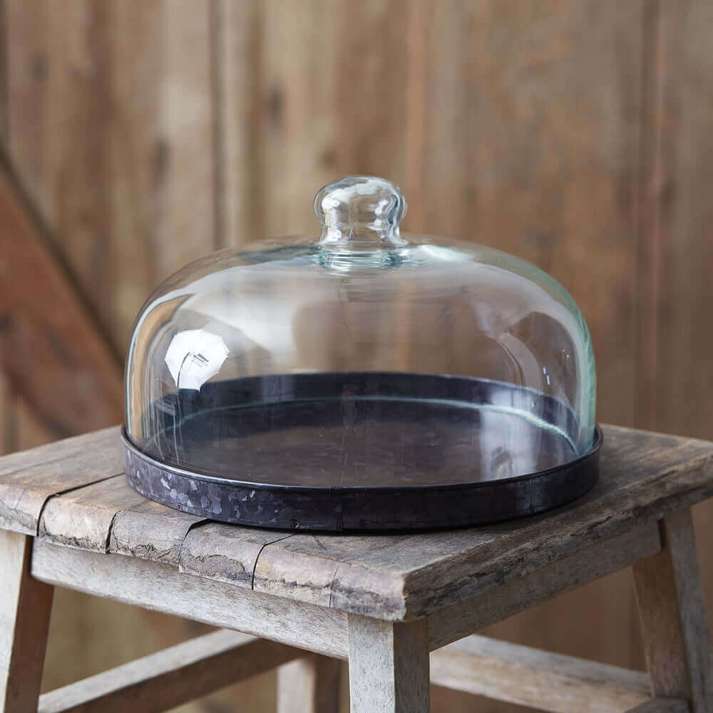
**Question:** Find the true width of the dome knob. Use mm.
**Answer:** about 59 mm

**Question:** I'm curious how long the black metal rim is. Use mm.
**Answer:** about 256 mm

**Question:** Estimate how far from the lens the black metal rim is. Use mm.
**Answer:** about 878 mm

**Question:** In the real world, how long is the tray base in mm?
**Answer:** about 284 mm

